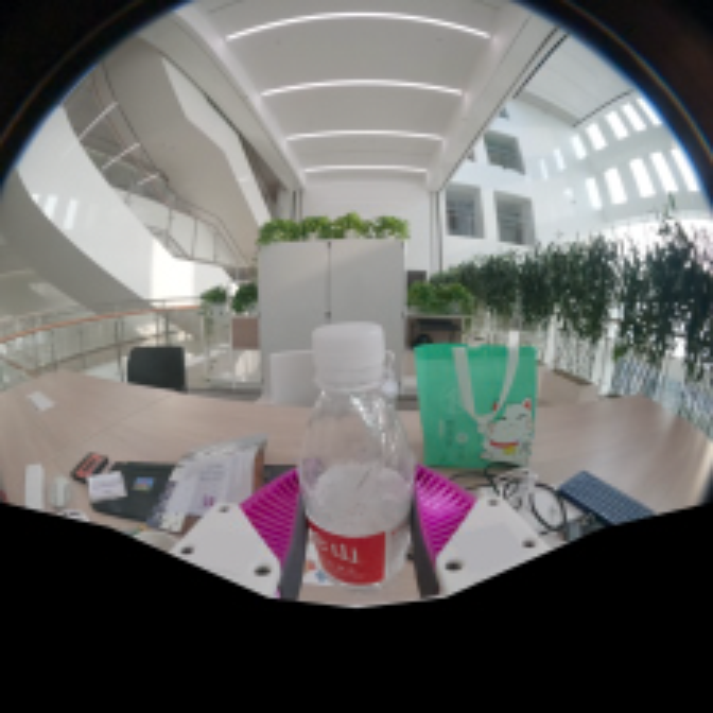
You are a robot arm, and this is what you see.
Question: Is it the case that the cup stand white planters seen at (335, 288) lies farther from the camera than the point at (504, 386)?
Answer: Yes.

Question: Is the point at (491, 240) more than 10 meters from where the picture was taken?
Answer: No.

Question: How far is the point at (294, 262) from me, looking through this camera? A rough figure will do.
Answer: 2.7 meters.

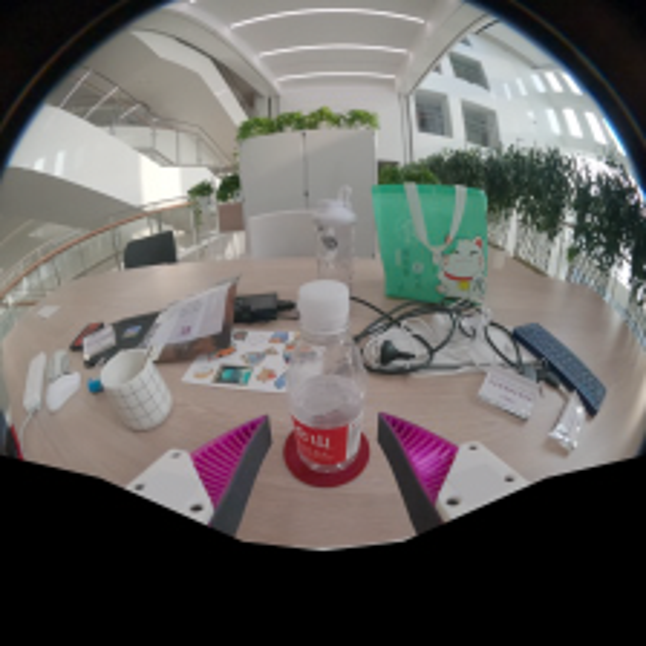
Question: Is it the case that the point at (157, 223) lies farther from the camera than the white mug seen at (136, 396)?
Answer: Yes.

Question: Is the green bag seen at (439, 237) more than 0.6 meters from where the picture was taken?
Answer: No.

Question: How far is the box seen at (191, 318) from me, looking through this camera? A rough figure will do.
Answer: 0.4 meters.

